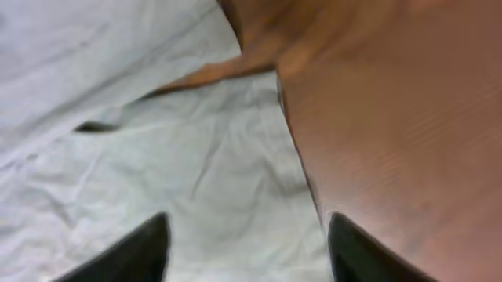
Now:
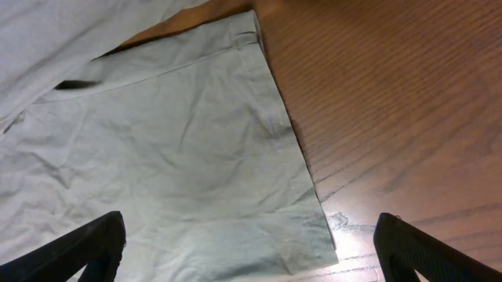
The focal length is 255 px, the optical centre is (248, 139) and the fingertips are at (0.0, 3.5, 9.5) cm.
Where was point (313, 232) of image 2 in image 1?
out of view
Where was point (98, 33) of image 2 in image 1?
[123, 85]
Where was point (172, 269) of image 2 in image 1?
out of view
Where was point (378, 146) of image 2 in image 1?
[394, 209]
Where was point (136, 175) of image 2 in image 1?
[144, 220]
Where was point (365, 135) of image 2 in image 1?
[382, 199]
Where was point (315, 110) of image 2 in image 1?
[332, 169]
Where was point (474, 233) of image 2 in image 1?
out of view
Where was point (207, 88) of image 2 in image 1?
[225, 141]
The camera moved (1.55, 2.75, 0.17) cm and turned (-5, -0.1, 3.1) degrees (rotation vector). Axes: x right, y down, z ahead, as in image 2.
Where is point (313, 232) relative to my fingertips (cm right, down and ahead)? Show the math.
In image 1: out of view, so can't triangulate
Estimated depth ≈ 24.2 cm
Right of the camera = (x - centre x) × depth / focal length = (313 - 248) × 24.2 / 255 = 6.2 cm
Down from the camera = (y - centre y) × depth / focal length = (232 - 139) × 24.2 / 255 = 8.8 cm
Offset = (right, down, depth) - fingertips = (6.2, 8.8, 24.2) - (0.0, 3.5, 9.5) = (6.2, 5.3, 14.7) cm
If I closed now, would that point be between the fingertips? no
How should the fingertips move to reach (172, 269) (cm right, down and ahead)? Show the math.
In image 1: out of view, so can't triangulate
Estimated depth ≈ 27.2 cm
Right of the camera = (x - centre x) × depth / focal length = (172 - 248) × 27.2 / 255 = -8.1 cm
Down from the camera = (y - centre y) × depth / focal length = (269 - 139) × 27.2 / 255 = 13.9 cm
Offset = (right, down, depth) - fingertips = (-8.1, 13.9, 27.2) - (0.0, 3.5, 9.5) = (-8.1, 10.4, 17.7) cm
If I closed now, would that point be between the fingertips? no
